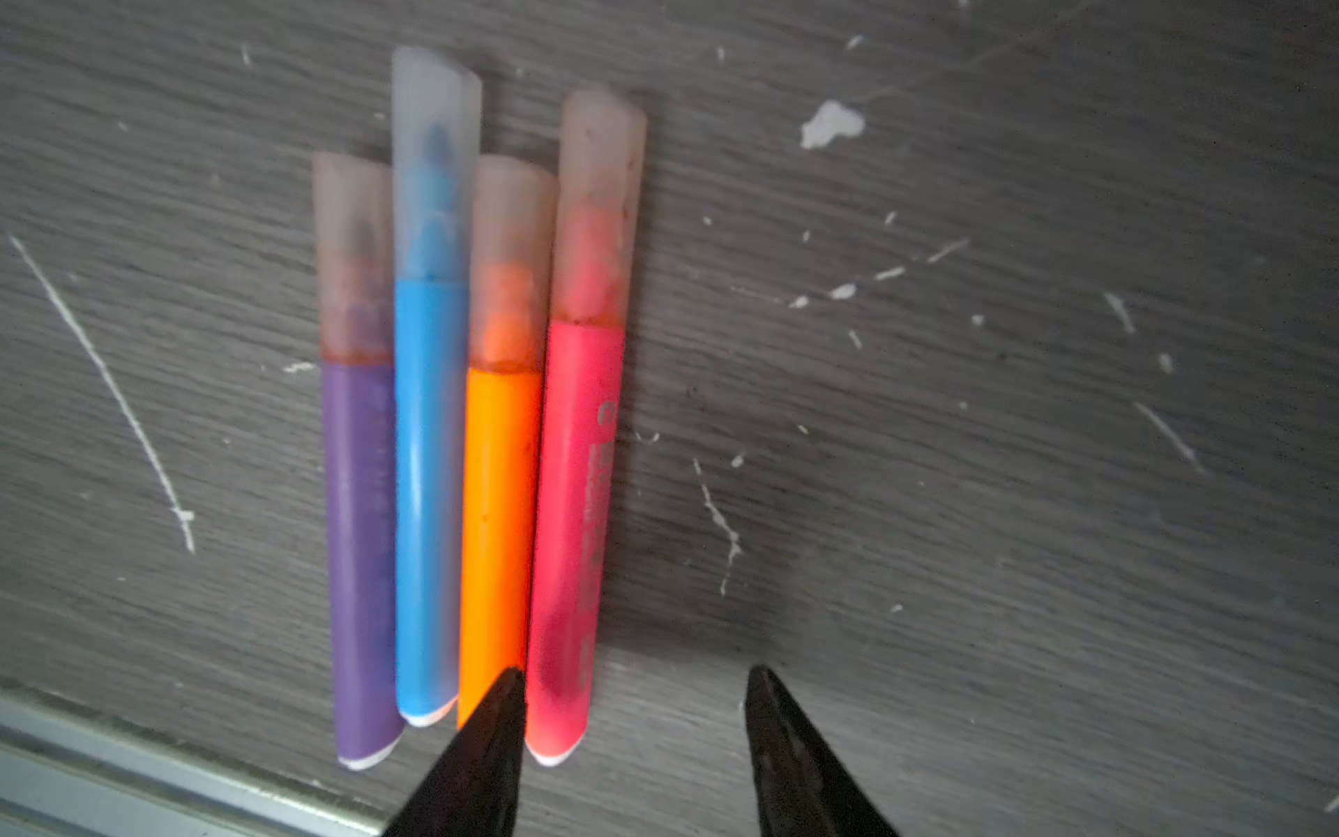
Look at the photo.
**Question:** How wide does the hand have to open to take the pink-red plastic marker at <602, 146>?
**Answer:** 1.4 cm

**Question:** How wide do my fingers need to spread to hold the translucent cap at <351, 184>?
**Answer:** 1.5 cm

